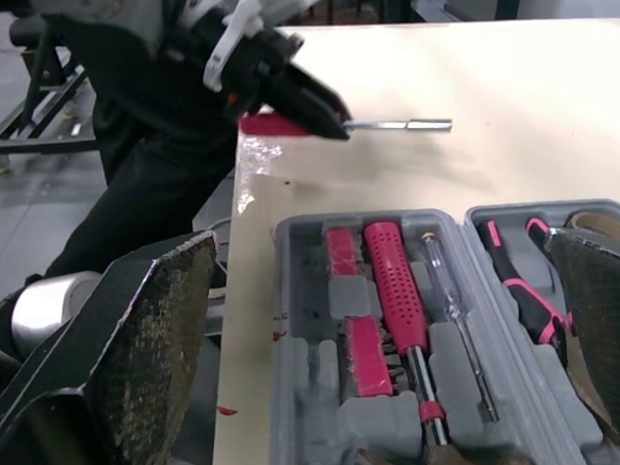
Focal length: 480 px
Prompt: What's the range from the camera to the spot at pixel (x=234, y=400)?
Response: 24.8 cm

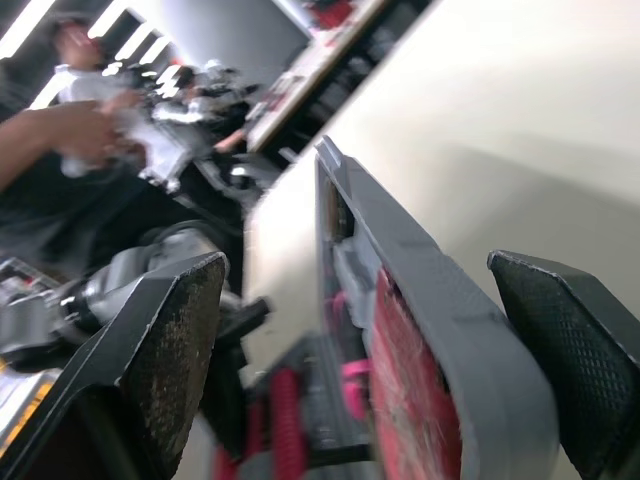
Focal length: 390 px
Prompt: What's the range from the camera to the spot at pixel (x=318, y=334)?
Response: 26.8 cm

